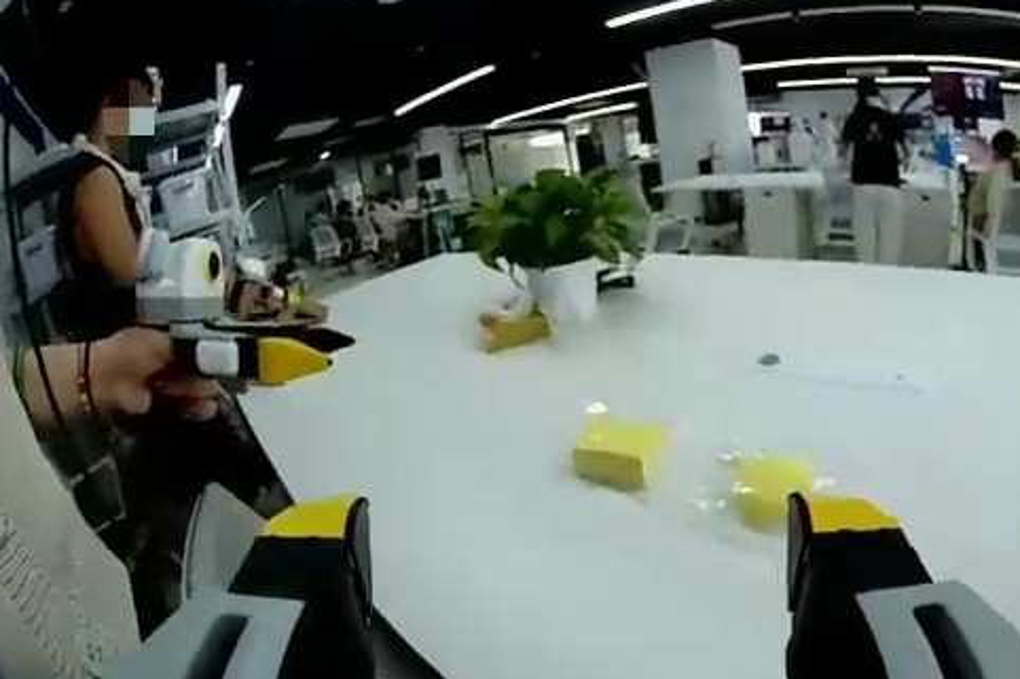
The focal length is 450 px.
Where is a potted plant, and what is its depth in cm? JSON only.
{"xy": [549, 229], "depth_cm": 79.7}
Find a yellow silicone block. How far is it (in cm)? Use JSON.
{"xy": [621, 451], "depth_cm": 44.9}
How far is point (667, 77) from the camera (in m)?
5.268
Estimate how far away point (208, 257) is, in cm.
25.6
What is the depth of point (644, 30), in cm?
480.8
